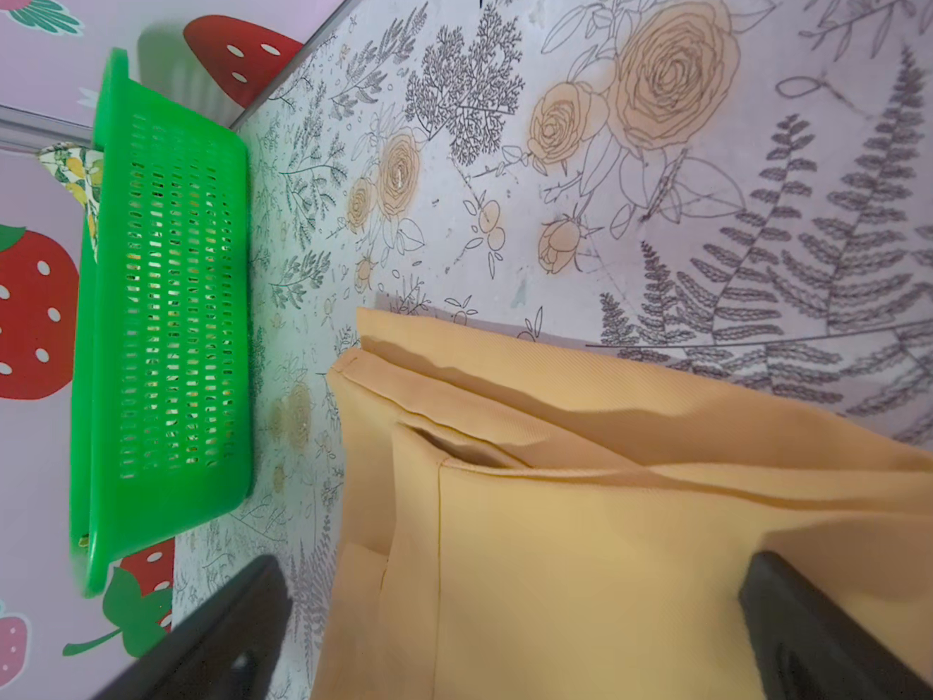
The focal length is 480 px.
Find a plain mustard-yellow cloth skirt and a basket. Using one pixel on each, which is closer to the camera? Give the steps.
Plain mustard-yellow cloth skirt: at (568, 490), depth ~ 13.5 cm
Basket: at (159, 372), depth ~ 32.9 cm
Comparison: 13.5 < 32.9
Closer to the camera: plain mustard-yellow cloth skirt
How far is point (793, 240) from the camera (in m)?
0.112
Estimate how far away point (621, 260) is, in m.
0.146
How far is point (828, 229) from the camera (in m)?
0.107
